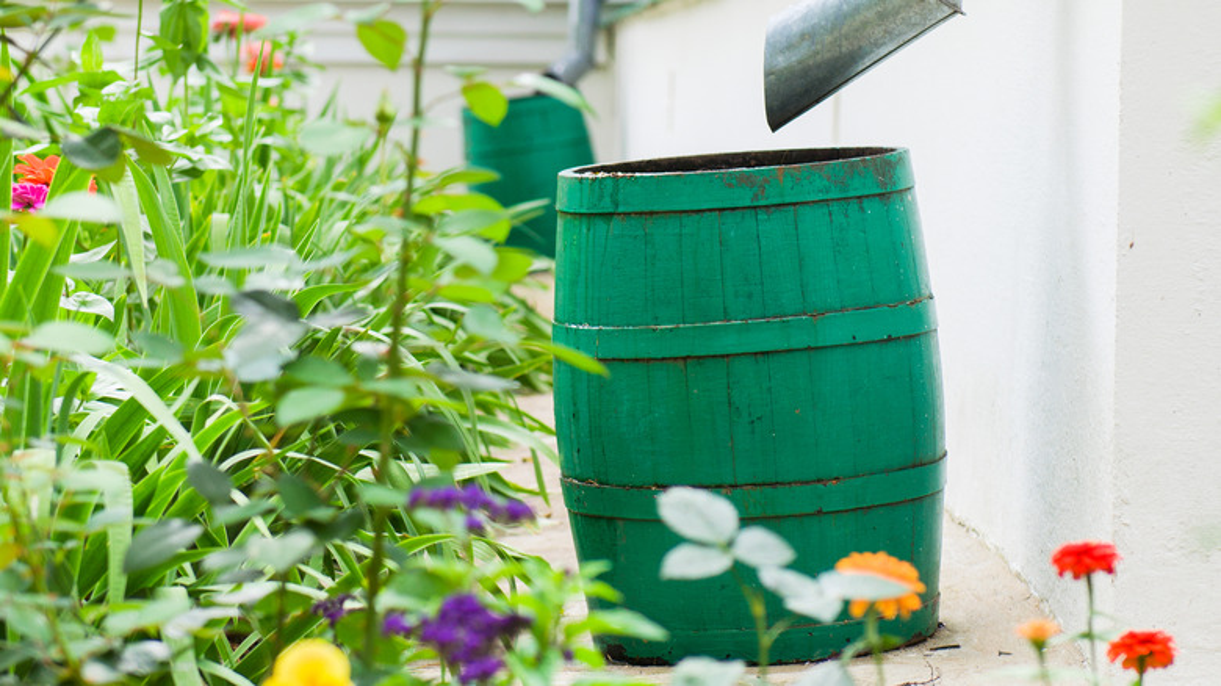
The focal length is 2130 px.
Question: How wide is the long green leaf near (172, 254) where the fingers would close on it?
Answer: about 4 cm

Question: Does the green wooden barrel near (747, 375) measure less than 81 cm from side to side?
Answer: yes

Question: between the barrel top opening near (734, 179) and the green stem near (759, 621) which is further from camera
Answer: the barrel top opening

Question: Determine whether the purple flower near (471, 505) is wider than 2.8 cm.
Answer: yes

